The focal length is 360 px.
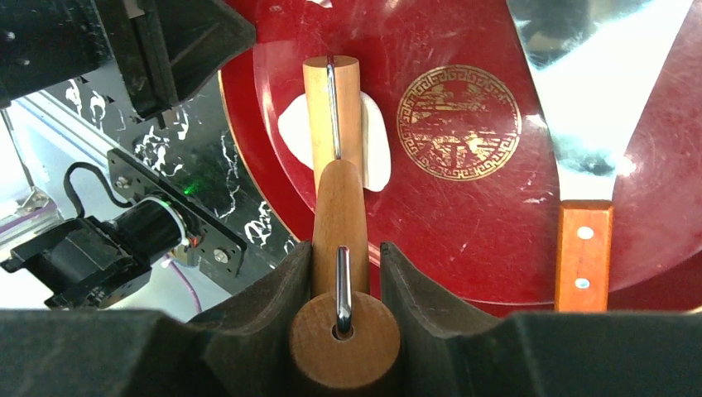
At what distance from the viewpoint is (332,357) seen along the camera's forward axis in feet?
0.286

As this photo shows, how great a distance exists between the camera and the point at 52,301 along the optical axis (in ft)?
0.923

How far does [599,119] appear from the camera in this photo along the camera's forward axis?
16.6 cm

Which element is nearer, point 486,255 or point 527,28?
point 527,28

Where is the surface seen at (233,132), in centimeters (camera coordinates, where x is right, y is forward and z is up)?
(-8.4, 25.7, 5.0)

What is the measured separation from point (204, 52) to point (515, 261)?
229mm

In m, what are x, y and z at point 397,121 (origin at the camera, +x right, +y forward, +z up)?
(0.030, 0.230, 0.052)

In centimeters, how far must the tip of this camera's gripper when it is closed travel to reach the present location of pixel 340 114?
8.3

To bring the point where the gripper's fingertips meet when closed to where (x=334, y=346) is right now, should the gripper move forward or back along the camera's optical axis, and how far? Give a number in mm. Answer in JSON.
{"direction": "back", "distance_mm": 60}

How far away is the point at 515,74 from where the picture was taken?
0.186 m

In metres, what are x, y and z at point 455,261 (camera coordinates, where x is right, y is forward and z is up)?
(0.076, 0.261, -0.043)

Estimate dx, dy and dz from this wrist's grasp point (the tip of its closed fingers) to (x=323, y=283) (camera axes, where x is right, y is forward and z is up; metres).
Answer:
(-0.002, -0.020, -0.012)

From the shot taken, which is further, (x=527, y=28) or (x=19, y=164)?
(x=19, y=164)

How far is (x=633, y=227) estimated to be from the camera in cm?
19.0

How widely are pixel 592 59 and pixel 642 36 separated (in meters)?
0.018

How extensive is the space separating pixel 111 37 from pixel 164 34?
44 mm

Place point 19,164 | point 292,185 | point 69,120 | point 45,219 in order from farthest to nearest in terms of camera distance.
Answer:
point 45,219 > point 19,164 > point 69,120 > point 292,185

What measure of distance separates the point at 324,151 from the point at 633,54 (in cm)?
15.0

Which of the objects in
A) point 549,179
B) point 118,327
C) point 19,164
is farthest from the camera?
point 19,164

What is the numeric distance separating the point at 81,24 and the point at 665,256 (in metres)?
0.290

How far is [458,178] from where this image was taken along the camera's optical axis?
230mm

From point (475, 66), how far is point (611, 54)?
61 mm

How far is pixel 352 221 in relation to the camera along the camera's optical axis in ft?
0.512

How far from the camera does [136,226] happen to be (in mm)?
363

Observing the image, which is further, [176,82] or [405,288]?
[176,82]

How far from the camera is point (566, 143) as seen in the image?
17.6cm

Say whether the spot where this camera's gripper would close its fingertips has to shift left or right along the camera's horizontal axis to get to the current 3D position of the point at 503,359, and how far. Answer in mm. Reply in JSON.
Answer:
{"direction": "right", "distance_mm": 26}
